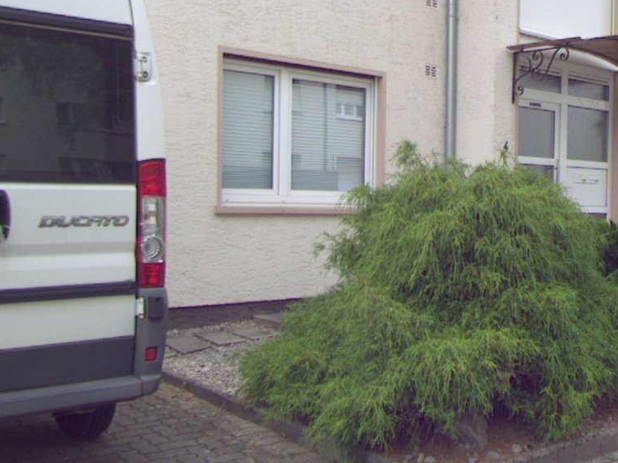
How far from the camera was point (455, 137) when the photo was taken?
29.4 feet

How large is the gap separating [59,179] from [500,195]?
229cm

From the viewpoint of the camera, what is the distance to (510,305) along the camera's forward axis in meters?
4.28

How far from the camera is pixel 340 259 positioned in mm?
5238

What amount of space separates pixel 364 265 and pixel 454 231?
2.37 feet

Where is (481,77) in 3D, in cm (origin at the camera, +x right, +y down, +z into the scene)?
(190, -162, 875)

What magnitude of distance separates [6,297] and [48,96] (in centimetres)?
87

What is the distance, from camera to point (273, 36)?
7.79 meters

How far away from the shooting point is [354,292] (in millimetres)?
4723

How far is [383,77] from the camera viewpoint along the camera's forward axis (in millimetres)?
8582

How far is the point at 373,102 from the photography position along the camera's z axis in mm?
8641

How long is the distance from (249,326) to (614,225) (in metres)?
3.31

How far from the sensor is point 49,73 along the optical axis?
3.80m

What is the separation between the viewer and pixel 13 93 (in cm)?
372

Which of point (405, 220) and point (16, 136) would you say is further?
point (405, 220)

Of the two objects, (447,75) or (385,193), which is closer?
(385,193)

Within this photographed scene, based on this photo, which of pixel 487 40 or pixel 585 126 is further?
pixel 585 126

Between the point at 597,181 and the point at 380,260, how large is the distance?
613 cm

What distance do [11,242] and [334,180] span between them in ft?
16.5

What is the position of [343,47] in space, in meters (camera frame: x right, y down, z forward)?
(0.37, -1.79, 8.24)

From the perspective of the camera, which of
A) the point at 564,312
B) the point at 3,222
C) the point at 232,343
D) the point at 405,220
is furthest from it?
the point at 232,343

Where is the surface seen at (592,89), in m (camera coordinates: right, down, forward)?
(3.71, -1.79, 10.26)

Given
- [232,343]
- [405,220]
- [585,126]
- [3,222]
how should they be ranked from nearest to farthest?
1. [3,222]
2. [405,220]
3. [232,343]
4. [585,126]
